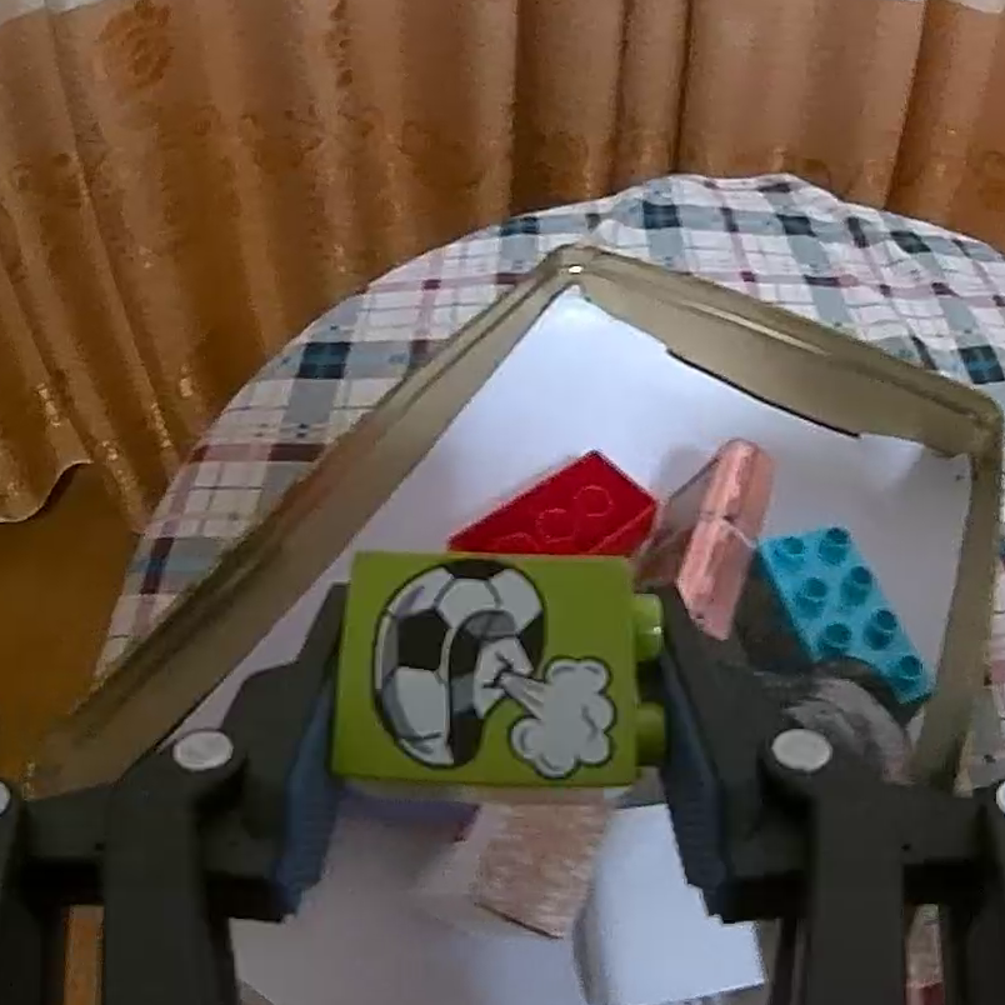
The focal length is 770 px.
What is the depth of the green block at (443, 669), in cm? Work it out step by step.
Real size ≈ 3.8 cm
Edges: (337, 666), (636, 676)
Apparent size = √((636 - 337)² + (676 - 666)²) = 299 px
Depth = focal length × real size / apparent size = 770 × 3.8 / 299 = 9.8 cm
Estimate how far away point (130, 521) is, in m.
0.90
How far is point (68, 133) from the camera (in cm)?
59.5
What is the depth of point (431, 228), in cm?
68.0
